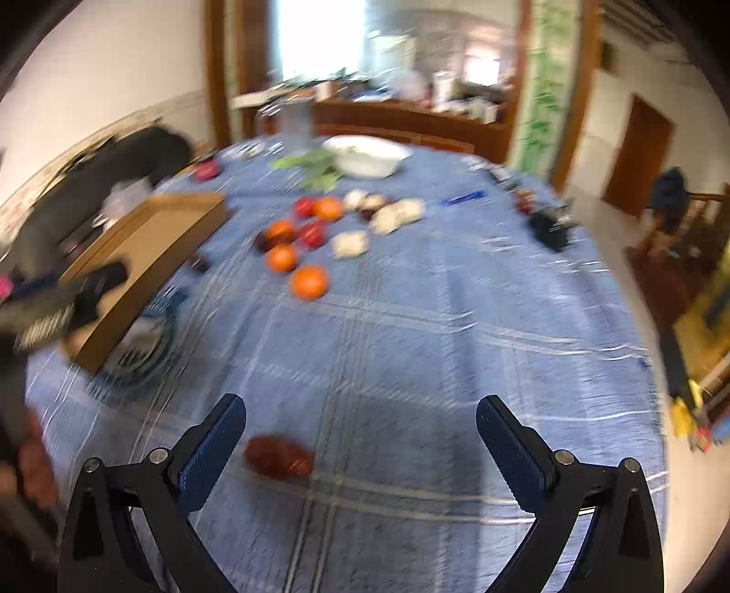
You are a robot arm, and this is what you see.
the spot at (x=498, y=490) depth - 149mm.
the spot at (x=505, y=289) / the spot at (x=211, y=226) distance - 383mm.
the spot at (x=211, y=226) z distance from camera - 334mm.
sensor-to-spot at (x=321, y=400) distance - 198mm.
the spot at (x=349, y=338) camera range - 237mm.
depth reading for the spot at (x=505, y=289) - 285mm.
